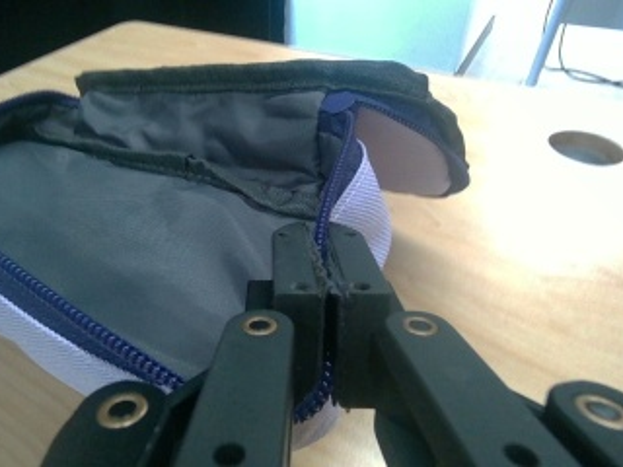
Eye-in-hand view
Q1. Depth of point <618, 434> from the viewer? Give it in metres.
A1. 0.054 m.

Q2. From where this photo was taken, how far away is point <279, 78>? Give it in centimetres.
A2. 17.4 cm.

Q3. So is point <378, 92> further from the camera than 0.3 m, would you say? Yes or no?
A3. No.

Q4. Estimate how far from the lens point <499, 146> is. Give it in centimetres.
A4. 32.7 cm.

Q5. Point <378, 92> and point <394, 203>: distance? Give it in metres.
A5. 0.124 m.

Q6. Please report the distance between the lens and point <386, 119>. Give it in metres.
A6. 0.165 m.

